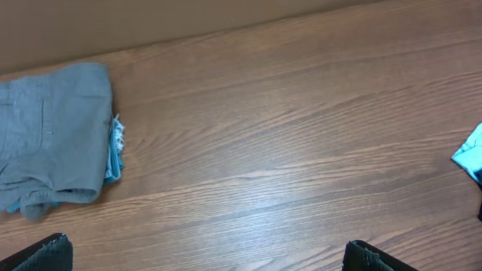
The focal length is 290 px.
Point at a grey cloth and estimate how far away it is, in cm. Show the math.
Position in the image: (44, 113)
Opposite edges: (27, 216), (45, 74)
Size in the image = sqrt((45 - 27)^2 + (216 - 74)^2) = 143 px
True size ≈ 27.8 cm
Distance = focal length * true size / size in the image = 290 * 27.8 / 143 = 56.4 cm
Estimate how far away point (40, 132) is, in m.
0.56
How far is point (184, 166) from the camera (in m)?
0.58
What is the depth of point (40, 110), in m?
0.56
